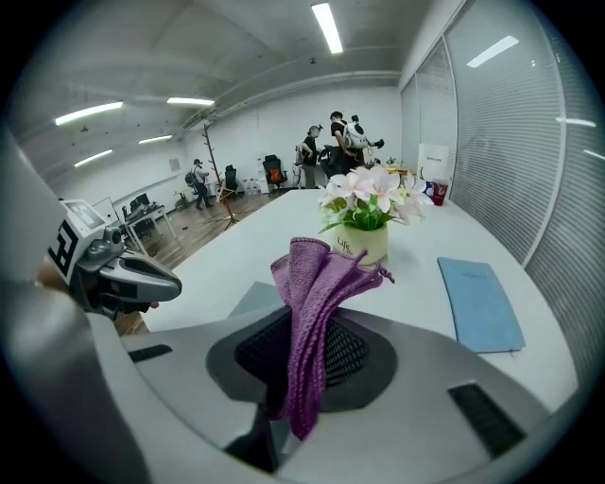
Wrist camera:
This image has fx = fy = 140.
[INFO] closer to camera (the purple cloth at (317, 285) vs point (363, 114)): purple cloth at (317, 285)
